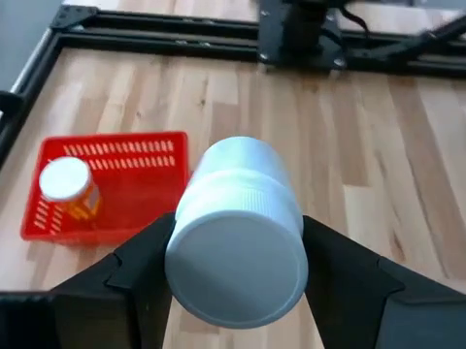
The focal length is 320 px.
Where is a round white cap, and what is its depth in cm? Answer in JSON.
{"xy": [66, 174], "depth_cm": 29.1}
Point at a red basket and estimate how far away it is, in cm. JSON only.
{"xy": [137, 161], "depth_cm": 35.9}
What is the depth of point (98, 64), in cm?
46.9
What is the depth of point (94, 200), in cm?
32.0
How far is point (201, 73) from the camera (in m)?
0.466
